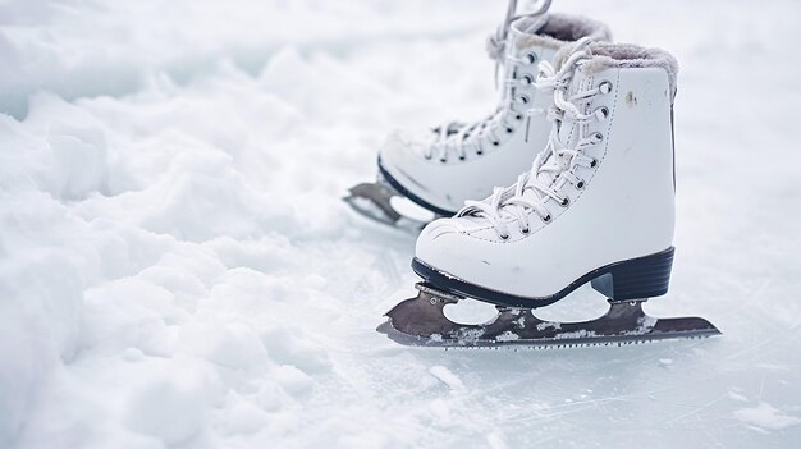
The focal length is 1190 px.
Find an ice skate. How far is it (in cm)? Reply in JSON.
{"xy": [566, 216], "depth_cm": 95.1}
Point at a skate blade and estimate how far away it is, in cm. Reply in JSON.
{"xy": [530, 329], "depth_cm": 97.0}
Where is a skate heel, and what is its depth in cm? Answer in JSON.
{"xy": [636, 278], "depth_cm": 98.2}
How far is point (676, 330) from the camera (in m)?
1.00
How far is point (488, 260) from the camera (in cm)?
93.6
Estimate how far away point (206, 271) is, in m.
1.00
